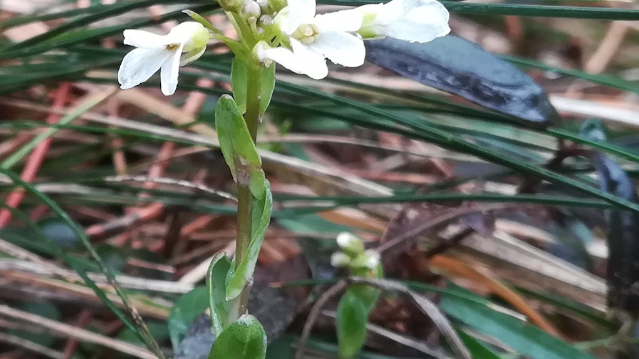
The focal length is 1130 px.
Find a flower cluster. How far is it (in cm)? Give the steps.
Location: (276, 1)
Edge pixels: (123, 36), (440, 5)
Span in the image = √((440 - 123)² + (36 - 5)²) = 319 px
Actual span ≈ 2.4 cm
Depth = focal length · actual span / span in the image = 1130 · 2.4 / 319 = 8.5 cm
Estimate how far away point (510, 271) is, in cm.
14.2
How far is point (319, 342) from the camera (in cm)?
12.8
